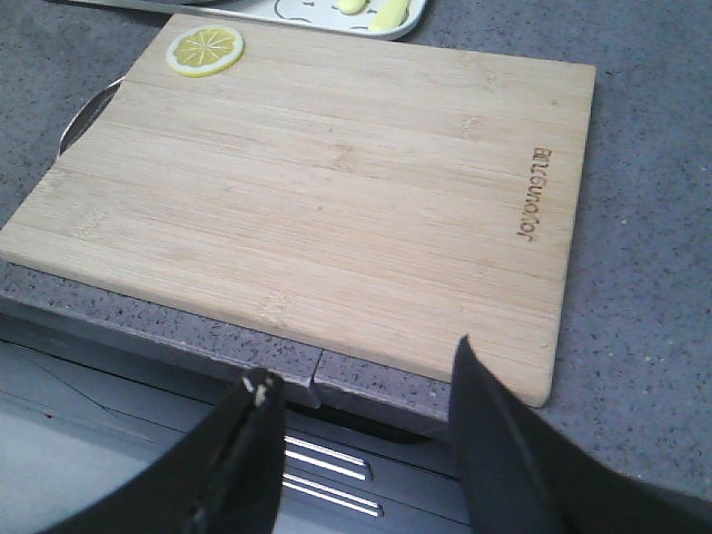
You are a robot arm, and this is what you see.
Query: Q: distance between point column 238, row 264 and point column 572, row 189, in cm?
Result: 19.6
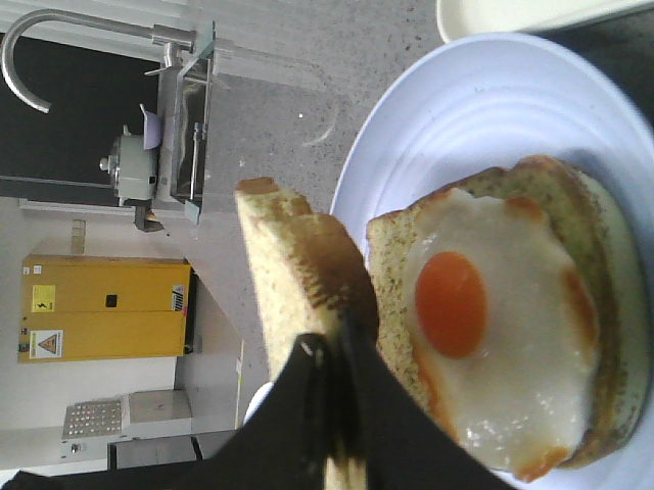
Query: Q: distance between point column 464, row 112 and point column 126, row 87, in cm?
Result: 175.4
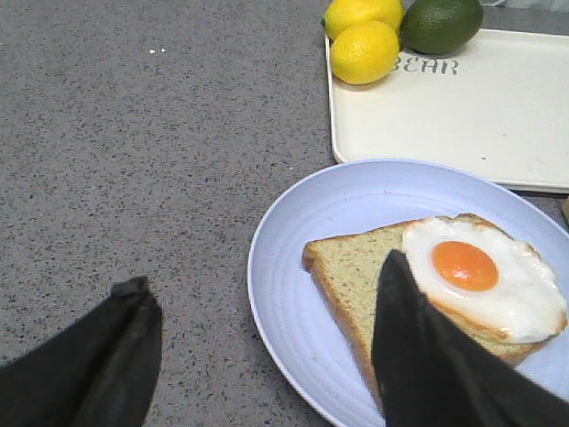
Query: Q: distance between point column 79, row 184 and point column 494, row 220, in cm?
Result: 31.0
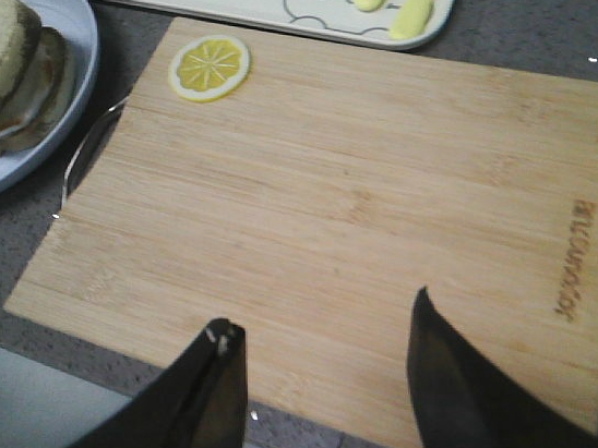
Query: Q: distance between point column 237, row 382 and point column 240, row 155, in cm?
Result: 25.1
